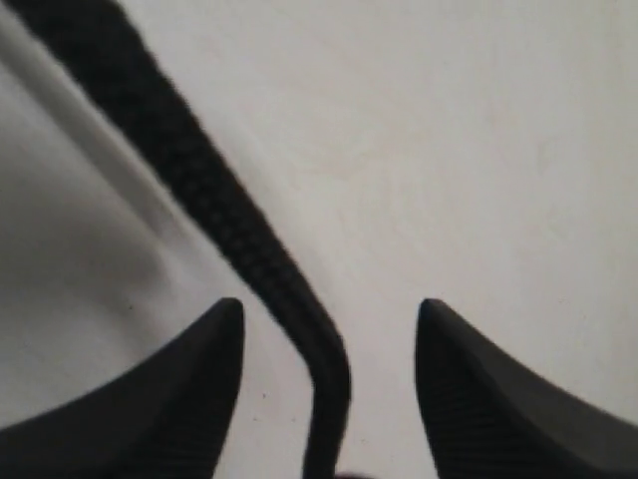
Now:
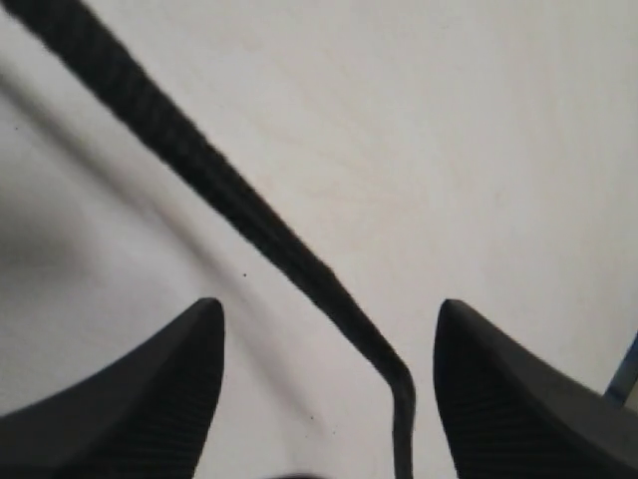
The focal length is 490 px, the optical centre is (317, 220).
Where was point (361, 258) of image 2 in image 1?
[352, 182]
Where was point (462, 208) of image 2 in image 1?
[496, 145]
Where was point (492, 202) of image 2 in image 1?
[537, 148]
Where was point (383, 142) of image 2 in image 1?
[396, 18]
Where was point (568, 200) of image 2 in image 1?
[630, 170]
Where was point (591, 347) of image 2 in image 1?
[632, 361]
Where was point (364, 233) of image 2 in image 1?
[359, 146]
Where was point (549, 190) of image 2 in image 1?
[609, 151]
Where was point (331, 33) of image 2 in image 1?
out of view
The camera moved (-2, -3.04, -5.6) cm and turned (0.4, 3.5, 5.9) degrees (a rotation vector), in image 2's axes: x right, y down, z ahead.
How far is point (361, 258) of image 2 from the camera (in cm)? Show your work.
Match in image 1: (352, 182)
Lens distortion: small
With the camera's turn undone = (352, 182) rotated by (-0.4, -3.5, -5.9) degrees = (318, 184)
Disparity in y = 184 − 258 = -74 px
Pixels from centre = 184 − 220 = -36 px
Depth = (focal length × move down − pixels from centre × move ahead) ÷ disparity = (490 × (-3.04) − (-36) × (-5.6)) ÷ (-74) = (-1489.6 − 201.6) ÷ (-74) = -1691.2 ÷ (-74) = 22.9 cm
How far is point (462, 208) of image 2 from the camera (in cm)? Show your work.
Match in image 1: (496, 145)
Lens distortion: small
With the camera's turn undone = (496, 145) rotated by (-0.4, -3.5, -5.9) degrees = (454, 134)
Disparity in y = 134 − 208 = -74 px
Pixels from centre = 134 − 220 = -86 px
Depth = (focal length × move down − pixels from centre × move ahead) ÷ disparity = (490 × (-3.04) − (-86) × (-5.6)) ÷ (-74) = (-1489.6 − 481.6) ÷ (-74) = -1971.2 ÷ (-74) = 26.6 cm
